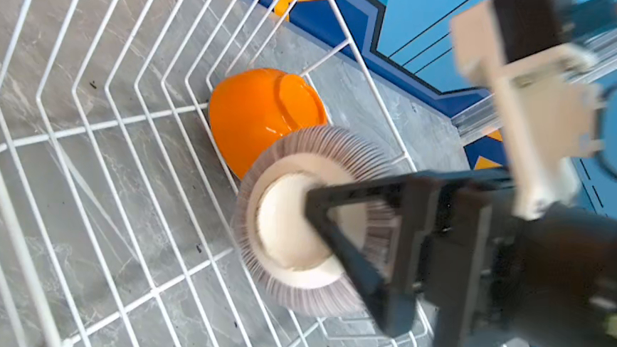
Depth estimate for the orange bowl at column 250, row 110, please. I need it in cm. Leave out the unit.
39.2
